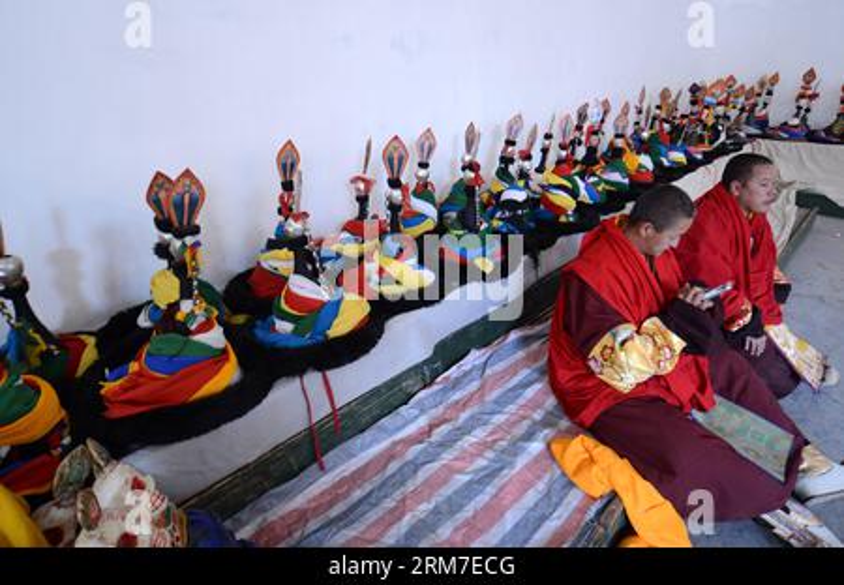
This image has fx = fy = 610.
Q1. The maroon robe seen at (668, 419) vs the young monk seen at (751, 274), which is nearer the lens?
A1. The maroon robe

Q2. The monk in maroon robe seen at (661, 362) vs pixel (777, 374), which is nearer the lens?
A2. The monk in maroon robe seen at (661, 362)

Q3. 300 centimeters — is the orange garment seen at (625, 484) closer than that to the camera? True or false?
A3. True

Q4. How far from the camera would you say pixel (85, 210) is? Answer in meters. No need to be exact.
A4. 1.54 meters

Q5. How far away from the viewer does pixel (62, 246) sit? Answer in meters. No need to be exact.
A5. 1.54 meters

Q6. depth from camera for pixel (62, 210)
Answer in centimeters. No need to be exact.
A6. 151 centimeters

